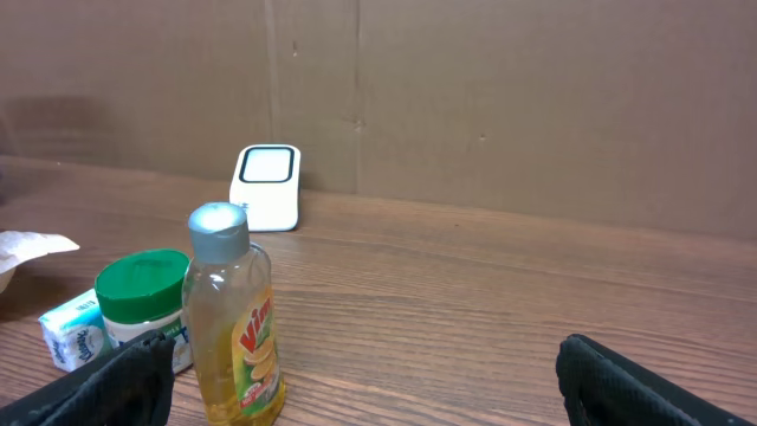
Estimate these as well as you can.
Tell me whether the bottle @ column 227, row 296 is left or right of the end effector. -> left
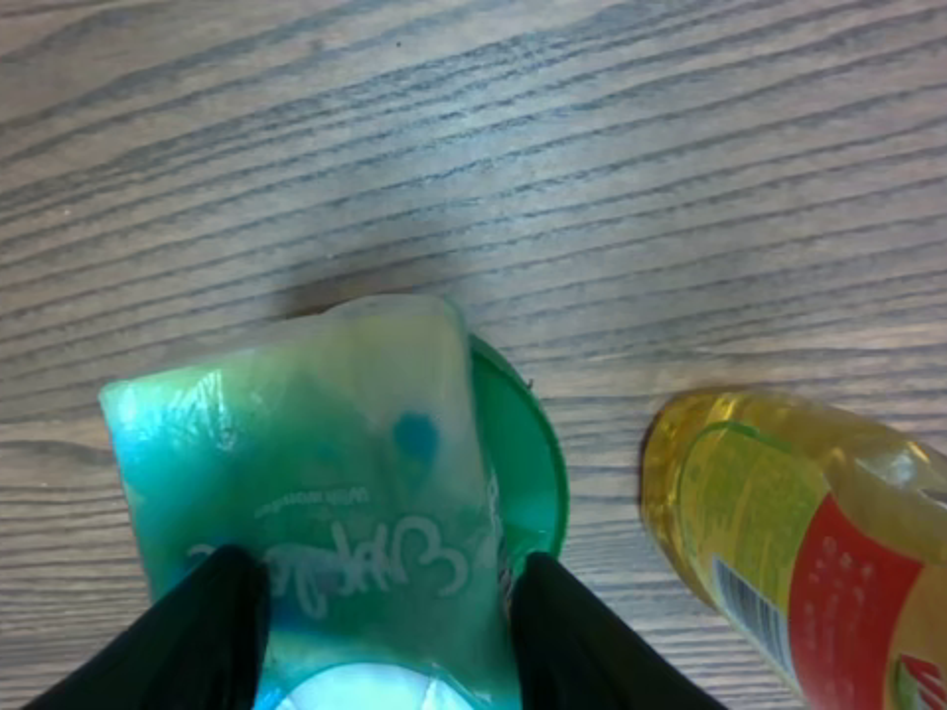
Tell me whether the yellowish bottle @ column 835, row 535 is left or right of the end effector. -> right
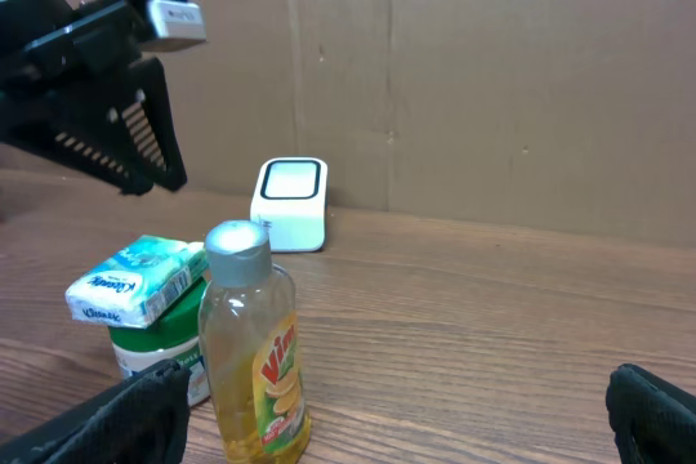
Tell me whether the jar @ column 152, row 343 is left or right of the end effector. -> left
